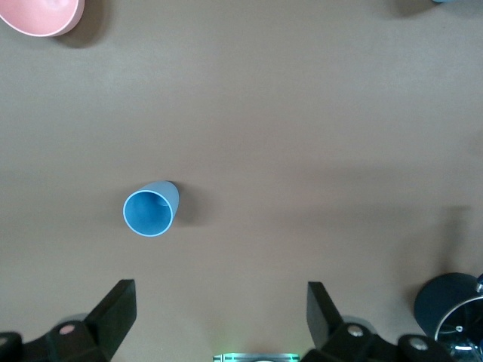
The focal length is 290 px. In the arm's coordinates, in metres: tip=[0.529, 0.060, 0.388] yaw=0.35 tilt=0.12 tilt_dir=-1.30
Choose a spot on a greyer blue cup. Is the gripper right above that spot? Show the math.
Greyer blue cup: at (149, 209)
Going straight down, the gripper lands at: (237, 165)
Gap right in the image ≈ -0.162 m
Gap up in the image ≈ -0.075 m
Image right, in the arm's axes = (cos(yaw), sin(yaw)) = (cos(0.35), sin(0.35)) = (0.939, 0.343)
Image up, in the arm's axes = (-sin(yaw), cos(yaw)) = (-0.343, 0.939)
Move = gap right × image right + gap up × image up = -0.162 × (0.939, 0.343) + (-0.075) × (-0.343, 0.939) = (-0.126, -0.126) m
Goal = tip + move = (0.529, 0.060) + (-0.126, -0.126) = (0.403, -0.066) m
Distance to move = √((-0.126)² + (-0.126)²) = 0.178 m
Lined up (within 0.02 m)? 0.178 ≥ 0.02, so no
